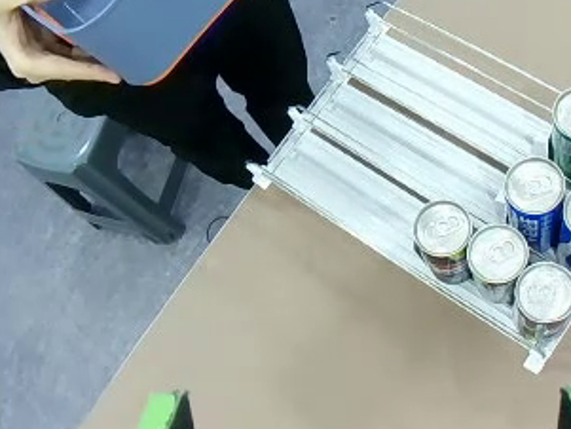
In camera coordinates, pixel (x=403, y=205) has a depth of 28 in.
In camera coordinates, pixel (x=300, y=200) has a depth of 30 in.
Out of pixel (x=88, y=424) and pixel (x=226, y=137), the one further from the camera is pixel (x=226, y=137).
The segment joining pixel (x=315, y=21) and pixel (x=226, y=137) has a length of 35 in.
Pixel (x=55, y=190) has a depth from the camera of 69 in.
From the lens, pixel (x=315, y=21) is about 76 in away.
